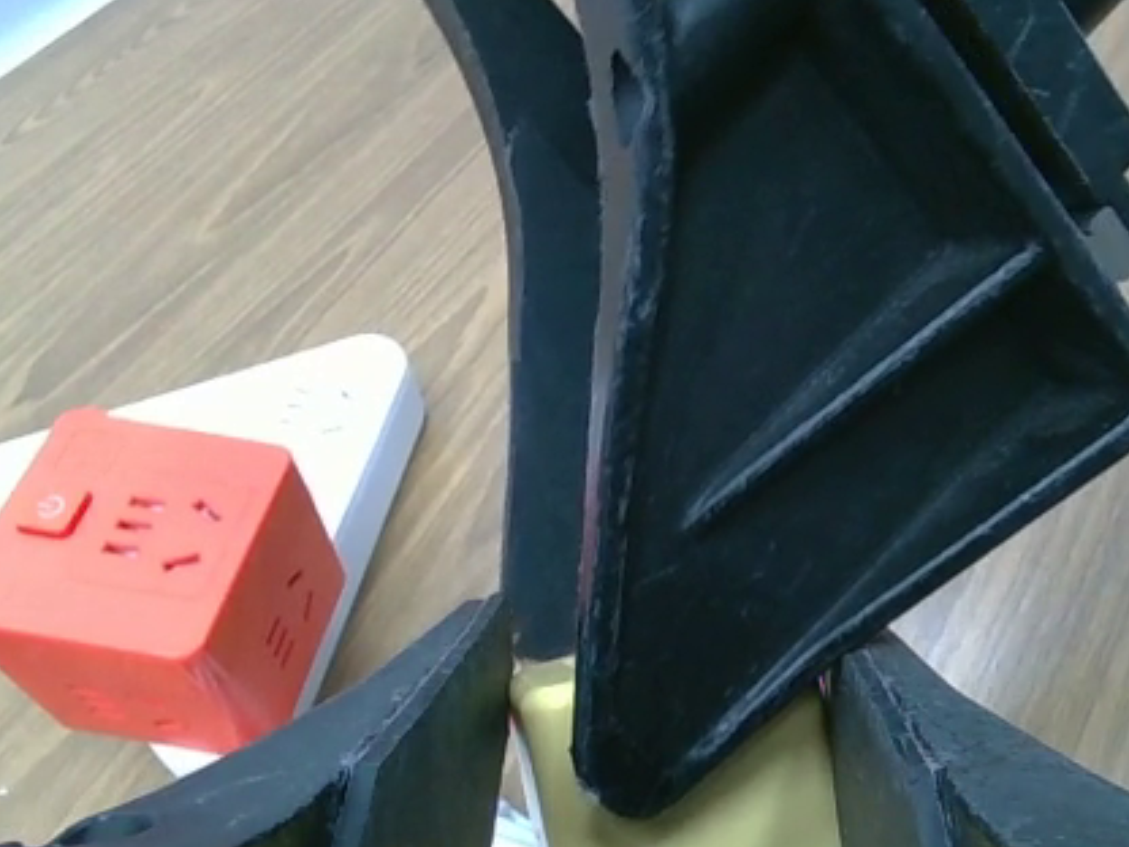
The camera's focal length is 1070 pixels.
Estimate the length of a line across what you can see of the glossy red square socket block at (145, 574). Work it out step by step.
Real size: about 7.5 cm
Edges: (113, 733), (175, 430)
Size in the image = sqrt((175 - 113)^2 + (733 - 430)^2) = 309 px
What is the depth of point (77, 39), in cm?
59.2
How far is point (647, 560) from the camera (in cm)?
11.8
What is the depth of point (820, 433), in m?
0.119
